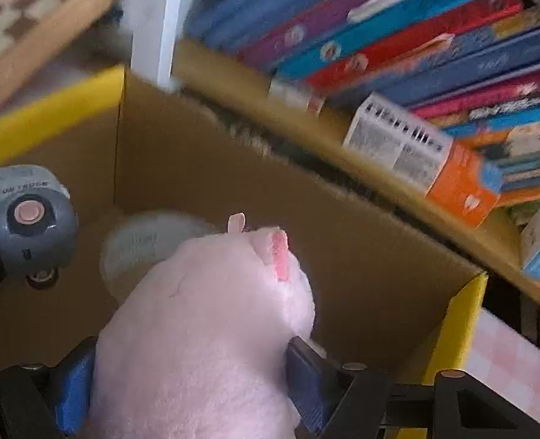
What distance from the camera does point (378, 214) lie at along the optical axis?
21.6 cm

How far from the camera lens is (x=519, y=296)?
48.8cm

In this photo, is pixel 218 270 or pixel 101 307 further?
pixel 101 307

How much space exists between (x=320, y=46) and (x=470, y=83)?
0.147m

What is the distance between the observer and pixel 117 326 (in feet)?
0.395

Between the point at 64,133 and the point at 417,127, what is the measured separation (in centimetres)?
29.1

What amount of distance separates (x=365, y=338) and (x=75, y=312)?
0.579 feet

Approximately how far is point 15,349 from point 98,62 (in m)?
0.383

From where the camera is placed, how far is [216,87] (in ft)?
1.391

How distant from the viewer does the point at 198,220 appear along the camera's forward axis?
280 mm

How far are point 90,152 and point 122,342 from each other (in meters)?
0.184

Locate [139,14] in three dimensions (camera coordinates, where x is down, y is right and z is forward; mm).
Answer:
(-199, -118, 389)

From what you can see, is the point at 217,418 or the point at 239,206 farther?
the point at 239,206

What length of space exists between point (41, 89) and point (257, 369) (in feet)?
1.366

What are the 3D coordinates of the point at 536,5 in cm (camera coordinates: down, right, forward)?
(-17.8, 23.3, 30.2)

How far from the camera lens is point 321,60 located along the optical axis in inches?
16.67

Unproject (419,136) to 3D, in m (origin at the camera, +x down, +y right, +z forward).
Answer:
(-0.071, 0.131, 0.373)

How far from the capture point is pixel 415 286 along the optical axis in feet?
0.725

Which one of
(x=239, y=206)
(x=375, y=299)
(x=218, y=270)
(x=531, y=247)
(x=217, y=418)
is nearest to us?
(x=217, y=418)

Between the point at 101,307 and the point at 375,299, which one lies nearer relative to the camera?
the point at 375,299

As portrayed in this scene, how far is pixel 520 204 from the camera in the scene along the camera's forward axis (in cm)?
39.0

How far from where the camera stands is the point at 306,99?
42.1 centimetres

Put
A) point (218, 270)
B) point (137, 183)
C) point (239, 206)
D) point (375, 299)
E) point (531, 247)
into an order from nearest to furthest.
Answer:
point (218, 270) → point (375, 299) → point (239, 206) → point (137, 183) → point (531, 247)
